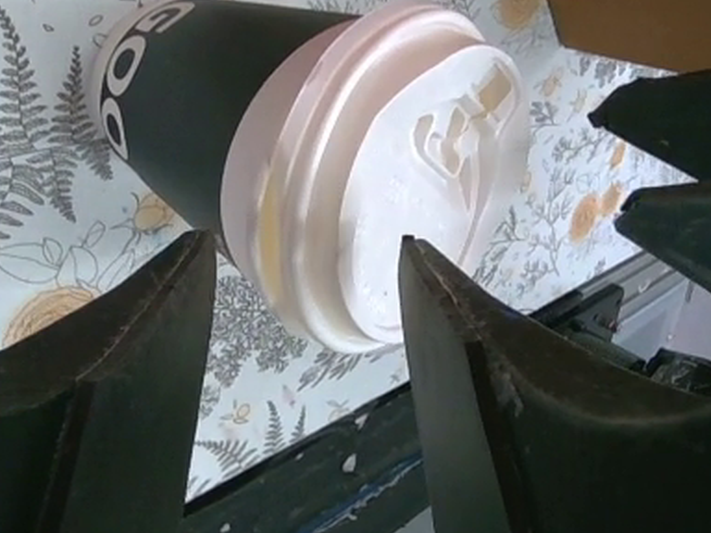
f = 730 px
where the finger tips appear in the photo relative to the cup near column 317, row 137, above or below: Below.
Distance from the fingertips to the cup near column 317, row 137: 2.4 centimeters.
